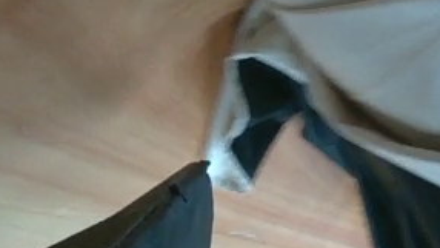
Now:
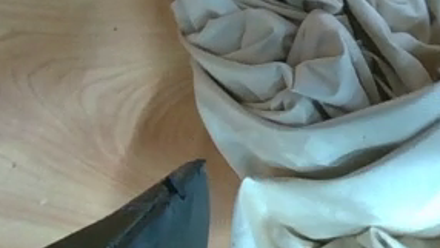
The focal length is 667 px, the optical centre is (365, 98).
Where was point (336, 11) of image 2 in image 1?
moved
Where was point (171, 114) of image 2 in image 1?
[216, 40]
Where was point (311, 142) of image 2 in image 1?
moved
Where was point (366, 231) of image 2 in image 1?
moved
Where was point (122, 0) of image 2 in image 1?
out of view
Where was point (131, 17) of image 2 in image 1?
out of view
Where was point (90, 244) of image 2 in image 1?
on the gripper
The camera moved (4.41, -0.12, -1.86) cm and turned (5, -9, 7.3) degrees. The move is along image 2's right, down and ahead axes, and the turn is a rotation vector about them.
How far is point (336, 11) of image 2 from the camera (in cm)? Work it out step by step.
Match in image 1: it moved, so can't triangulate
Depth ≈ 16.0 cm
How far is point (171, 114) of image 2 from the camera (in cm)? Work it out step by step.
Match in image 1: (216, 40)
Lens distortion: small
Without the rotation = (216, 40) rotated by (-5, 9, -7.3) degrees = (321, 111)
Parallax in x = 321 - 171 = 150 px
Pixels from centre = 321 - 365 = -44 px
Depth = (focal length * move right - pixels from centre * move ahead) / parallax = (667 * 4.41 - (-44) * (-1.86)) / 150 = (2941.47 - 81.84) / 150 = 2859.63 / 150 = 19.1 cm
